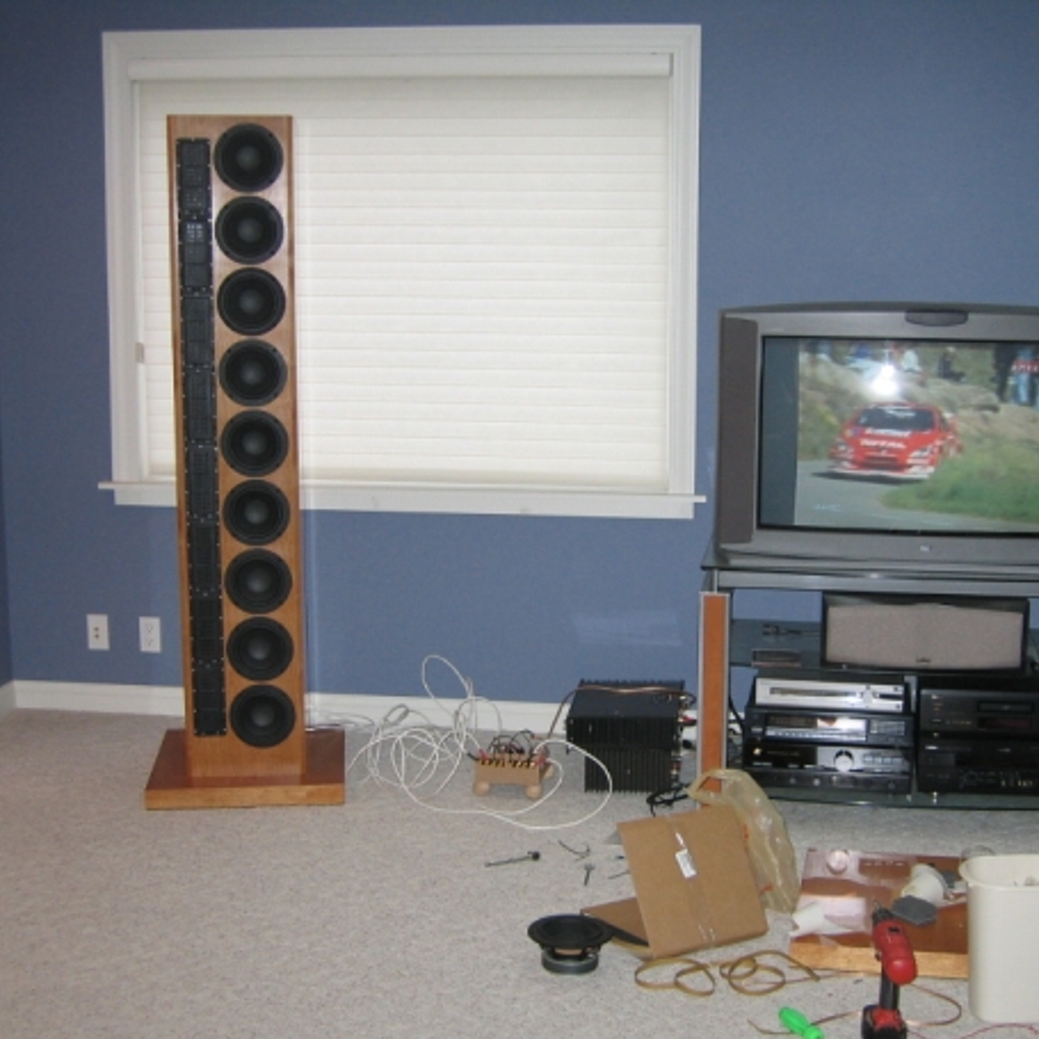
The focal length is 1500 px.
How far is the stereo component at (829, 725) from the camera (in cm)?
346.7
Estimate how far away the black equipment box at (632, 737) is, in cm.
364.8
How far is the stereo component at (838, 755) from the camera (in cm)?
347.9
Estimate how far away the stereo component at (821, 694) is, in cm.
346.1
